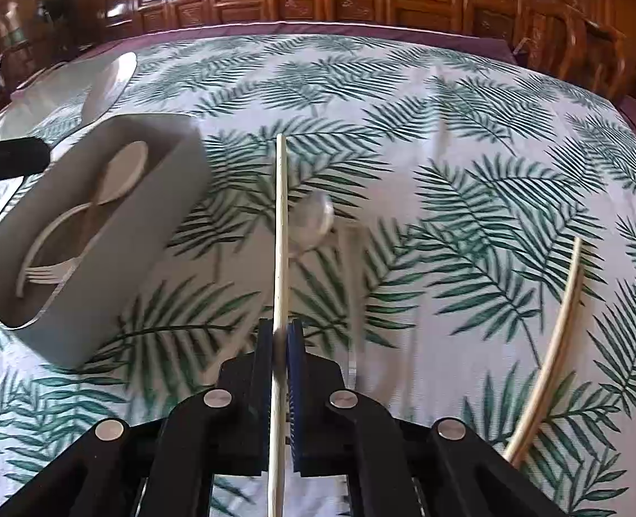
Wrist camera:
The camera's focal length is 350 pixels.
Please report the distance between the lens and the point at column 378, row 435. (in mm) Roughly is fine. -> 69
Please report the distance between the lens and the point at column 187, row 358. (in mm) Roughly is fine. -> 178
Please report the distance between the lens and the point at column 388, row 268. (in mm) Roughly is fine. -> 214
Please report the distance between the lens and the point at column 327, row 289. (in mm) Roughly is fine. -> 206
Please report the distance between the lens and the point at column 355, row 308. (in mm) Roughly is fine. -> 197
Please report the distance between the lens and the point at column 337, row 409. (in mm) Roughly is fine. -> 78
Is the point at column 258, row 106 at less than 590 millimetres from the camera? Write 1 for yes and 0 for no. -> 1
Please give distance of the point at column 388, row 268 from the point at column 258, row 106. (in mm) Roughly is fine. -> 252
